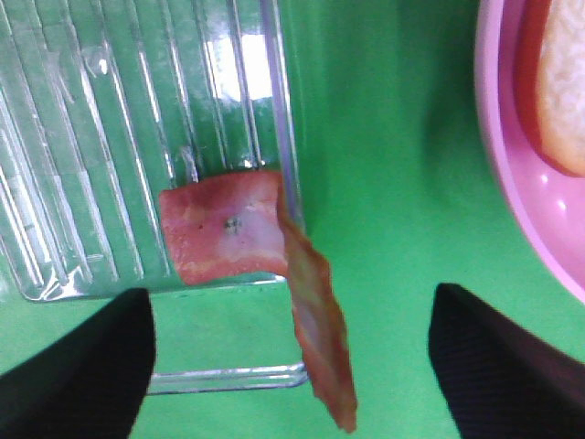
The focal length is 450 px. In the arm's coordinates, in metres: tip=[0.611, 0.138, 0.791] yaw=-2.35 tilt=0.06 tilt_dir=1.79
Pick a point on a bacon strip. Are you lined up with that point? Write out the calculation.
Bacon strip: at (229, 230)
Where the gripper would land: (293, 220)
Offset right in the image ≈ -0.024 m
Offset up in the image ≈ -0.004 m
Image right, in the arm's axes = (cos(yaw), sin(yaw)) = (cos(-2.35), sin(-2.35)) = (-0.703, -0.711)
Image up, in the arm's axes = (-sin(yaw), cos(yaw)) = (0.711, -0.703)
Move = offset right × image right + offset up × image up = -0.024 × (-0.703, -0.711) + (-0.004) × (0.711, -0.703) = (0.014, 0.020) m
New position = tip + move = (0.611, 0.138) + (0.014, 0.020) = (0.625, 0.158) m
Length of the move = √(0.014² + 0.020²) = 0.024 m
Lined up (within 0.02 m)? 0.024 ≥ 0.02, so no
